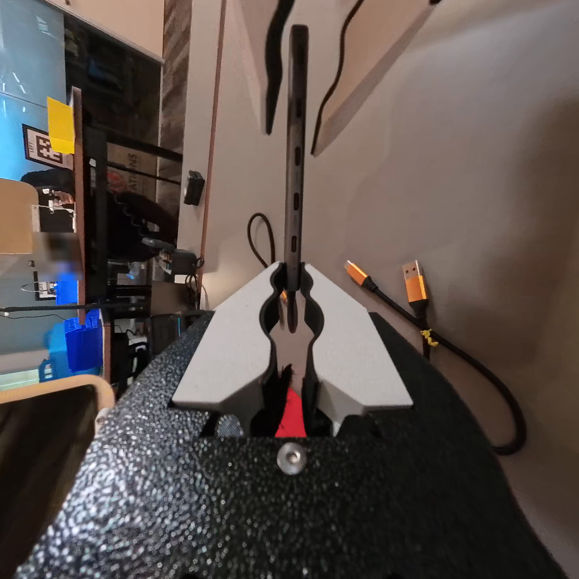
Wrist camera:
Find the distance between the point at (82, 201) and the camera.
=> about 1.26 meters
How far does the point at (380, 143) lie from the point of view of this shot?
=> about 0.20 meters
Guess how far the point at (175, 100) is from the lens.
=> about 2.73 meters
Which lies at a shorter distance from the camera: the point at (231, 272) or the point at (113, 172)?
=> the point at (231, 272)
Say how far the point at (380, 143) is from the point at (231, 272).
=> about 0.28 meters
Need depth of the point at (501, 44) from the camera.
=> about 0.14 meters
